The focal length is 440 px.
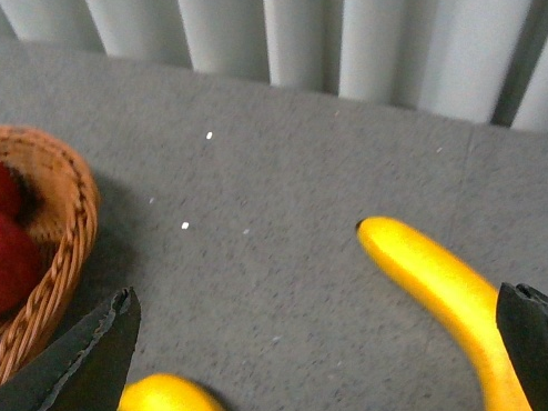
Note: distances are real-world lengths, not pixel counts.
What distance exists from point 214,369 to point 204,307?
0.154 ft

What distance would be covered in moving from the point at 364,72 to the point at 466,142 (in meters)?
0.122

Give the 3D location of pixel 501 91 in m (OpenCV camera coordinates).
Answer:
(0.216, -0.108, 0.417)

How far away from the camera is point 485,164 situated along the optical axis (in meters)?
0.392

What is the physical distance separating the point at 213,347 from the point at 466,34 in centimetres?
34.3

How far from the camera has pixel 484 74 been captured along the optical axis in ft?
1.332

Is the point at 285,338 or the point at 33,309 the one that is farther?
the point at 285,338

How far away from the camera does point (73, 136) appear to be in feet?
1.528

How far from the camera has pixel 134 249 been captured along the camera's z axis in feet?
1.186

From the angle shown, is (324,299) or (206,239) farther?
(206,239)

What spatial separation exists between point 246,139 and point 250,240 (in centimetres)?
12.5

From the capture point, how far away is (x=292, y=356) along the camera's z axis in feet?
0.961

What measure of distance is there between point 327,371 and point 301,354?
0.066 ft

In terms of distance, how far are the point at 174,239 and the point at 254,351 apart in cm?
11.9

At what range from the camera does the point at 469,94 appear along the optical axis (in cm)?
42.7

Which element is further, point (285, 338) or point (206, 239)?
point (206, 239)

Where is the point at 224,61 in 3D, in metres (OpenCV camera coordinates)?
(-0.058, -0.168, 0.514)

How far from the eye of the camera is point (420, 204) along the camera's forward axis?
14.47 inches

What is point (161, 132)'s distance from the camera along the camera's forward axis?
457 millimetres

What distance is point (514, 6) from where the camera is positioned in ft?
1.157

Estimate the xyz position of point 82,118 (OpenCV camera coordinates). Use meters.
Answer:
(-0.213, -0.097, 0.485)

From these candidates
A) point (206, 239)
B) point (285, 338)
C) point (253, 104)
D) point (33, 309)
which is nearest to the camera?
point (33, 309)

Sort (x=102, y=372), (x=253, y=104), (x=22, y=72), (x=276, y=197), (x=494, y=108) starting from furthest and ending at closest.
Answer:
(x=22, y=72), (x=253, y=104), (x=494, y=108), (x=276, y=197), (x=102, y=372)
